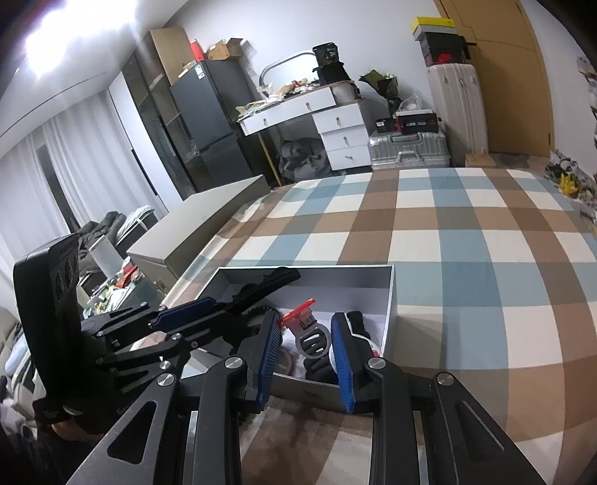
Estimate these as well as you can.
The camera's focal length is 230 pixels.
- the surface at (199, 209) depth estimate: 572 mm
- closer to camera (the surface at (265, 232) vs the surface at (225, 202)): the surface at (265, 232)
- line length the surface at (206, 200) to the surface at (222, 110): 1420 mm
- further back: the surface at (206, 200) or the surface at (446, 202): the surface at (206, 200)
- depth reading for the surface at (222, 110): 1517 mm
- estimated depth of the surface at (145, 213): 1422 mm
